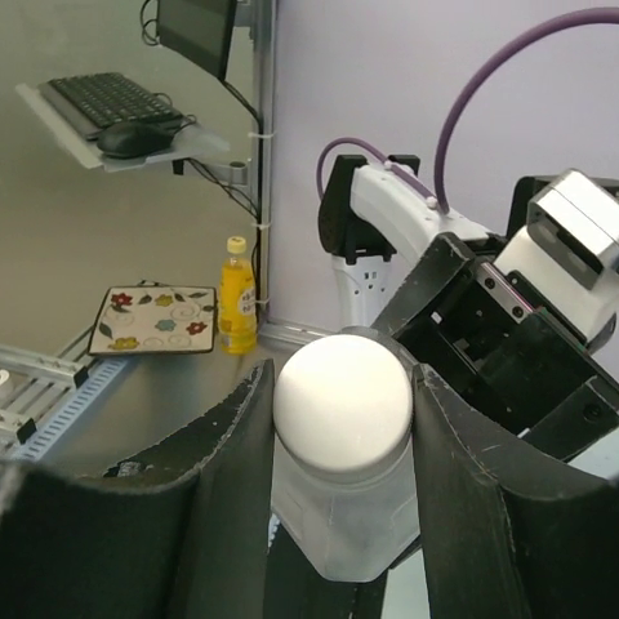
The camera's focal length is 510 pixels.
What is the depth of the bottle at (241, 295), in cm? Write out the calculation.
Actual size ≈ 5.8 cm
Edges: (219, 295), (254, 295)
Size in pixels = 254 − 219 = 35 px
Depth = focal length × actual size / size in pixels = 510 × 5.8 / 35 = 84.5 cm
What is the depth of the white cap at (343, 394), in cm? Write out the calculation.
Actual size ≈ 4.0 cm
Edges: (343, 334), (343, 479)
Size in pixels = 479 − 334 = 145 px
Depth = focal length × actual size / size in pixels = 510 × 4.0 / 145 = 14.1 cm
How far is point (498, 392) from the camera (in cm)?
25.0
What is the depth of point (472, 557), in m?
0.065
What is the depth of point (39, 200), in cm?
127.0
